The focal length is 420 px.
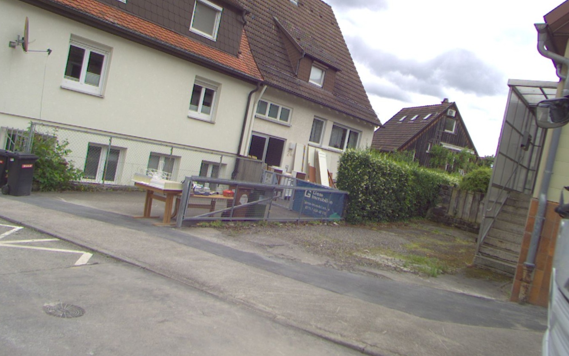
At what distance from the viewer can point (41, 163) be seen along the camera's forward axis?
1024 cm

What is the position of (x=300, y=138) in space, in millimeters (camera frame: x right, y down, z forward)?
(751, -1783, 19670)

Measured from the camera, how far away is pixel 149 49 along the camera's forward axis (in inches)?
530

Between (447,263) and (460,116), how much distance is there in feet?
103

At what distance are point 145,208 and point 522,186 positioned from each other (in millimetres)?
10413

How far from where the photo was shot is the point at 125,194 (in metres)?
11.3

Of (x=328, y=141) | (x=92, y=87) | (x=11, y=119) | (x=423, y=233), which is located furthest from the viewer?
(x=328, y=141)

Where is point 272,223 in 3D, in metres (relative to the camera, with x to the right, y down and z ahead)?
(-0.30, 1.05, 10.20)

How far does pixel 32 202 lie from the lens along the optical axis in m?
8.86

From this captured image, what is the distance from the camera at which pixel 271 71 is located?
694 inches

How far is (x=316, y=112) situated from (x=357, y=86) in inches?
207

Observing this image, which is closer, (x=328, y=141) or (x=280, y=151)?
(x=280, y=151)

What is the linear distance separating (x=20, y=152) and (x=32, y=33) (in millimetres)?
3578

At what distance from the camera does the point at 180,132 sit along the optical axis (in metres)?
14.9

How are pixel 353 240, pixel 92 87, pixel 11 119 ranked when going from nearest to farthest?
pixel 353 240 → pixel 11 119 → pixel 92 87

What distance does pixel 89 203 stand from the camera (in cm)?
958

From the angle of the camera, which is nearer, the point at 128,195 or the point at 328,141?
the point at 128,195

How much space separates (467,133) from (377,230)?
2888cm

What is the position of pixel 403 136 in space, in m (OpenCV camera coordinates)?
(10.84, -3.65, 38.10)

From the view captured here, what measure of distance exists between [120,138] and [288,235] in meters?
5.39

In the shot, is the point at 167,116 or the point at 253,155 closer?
the point at 167,116

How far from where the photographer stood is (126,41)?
12861 millimetres

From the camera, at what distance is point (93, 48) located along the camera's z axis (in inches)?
488
